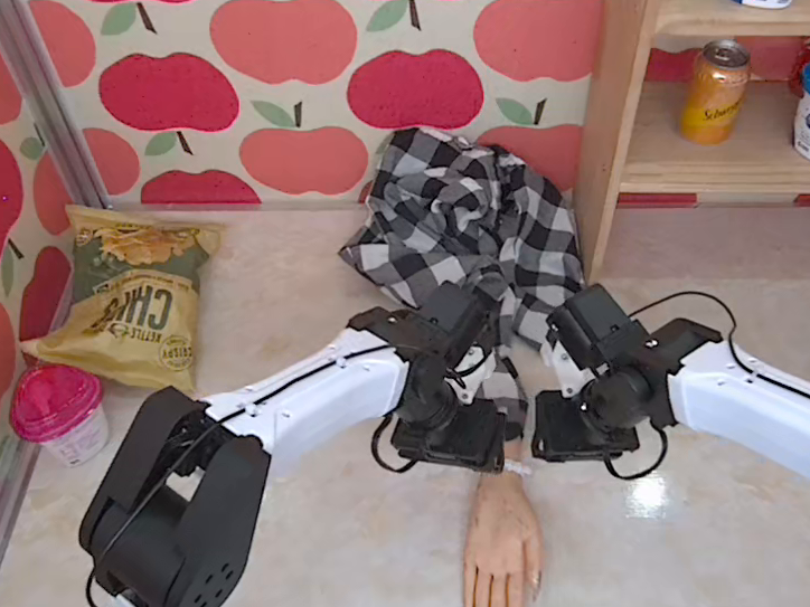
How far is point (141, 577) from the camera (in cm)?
50.1
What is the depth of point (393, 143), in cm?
115.7
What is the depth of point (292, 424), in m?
0.549
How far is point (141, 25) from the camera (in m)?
1.039
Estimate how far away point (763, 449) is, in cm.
58.8
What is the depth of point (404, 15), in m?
1.039
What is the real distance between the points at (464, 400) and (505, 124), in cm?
47.9
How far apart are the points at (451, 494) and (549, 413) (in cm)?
20.0
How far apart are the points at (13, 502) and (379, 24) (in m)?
0.730
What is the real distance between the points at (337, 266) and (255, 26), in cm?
33.5
